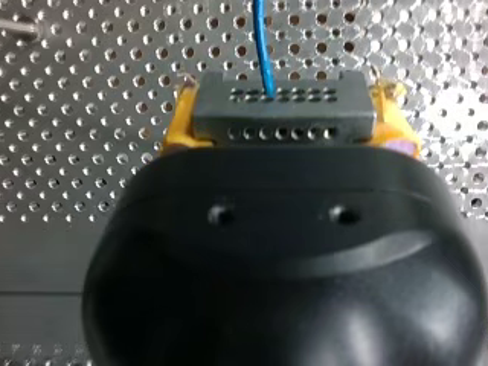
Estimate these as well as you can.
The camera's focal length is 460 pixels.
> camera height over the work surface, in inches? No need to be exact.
14
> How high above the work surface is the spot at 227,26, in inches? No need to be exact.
0
